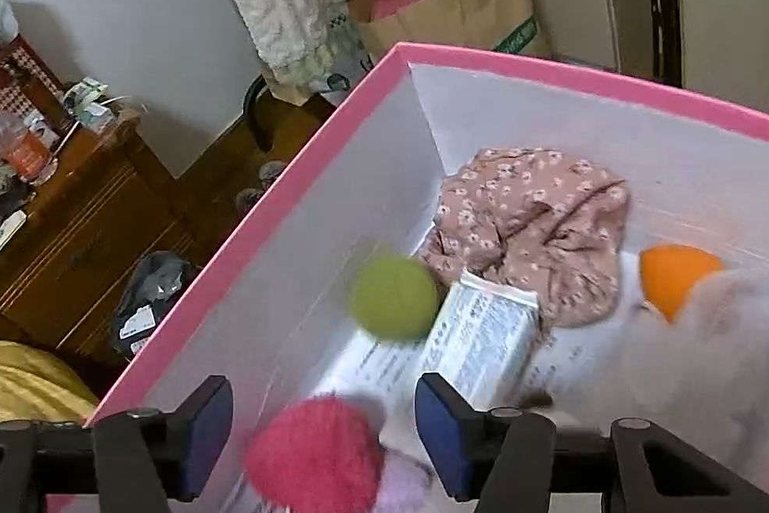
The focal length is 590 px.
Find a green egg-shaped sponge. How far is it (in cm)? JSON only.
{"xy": [393, 293], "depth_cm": 26.3}
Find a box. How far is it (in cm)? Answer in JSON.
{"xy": [737, 183], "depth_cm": 18.3}
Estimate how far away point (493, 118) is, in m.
0.257
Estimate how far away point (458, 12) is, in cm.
87.7
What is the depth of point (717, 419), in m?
0.168
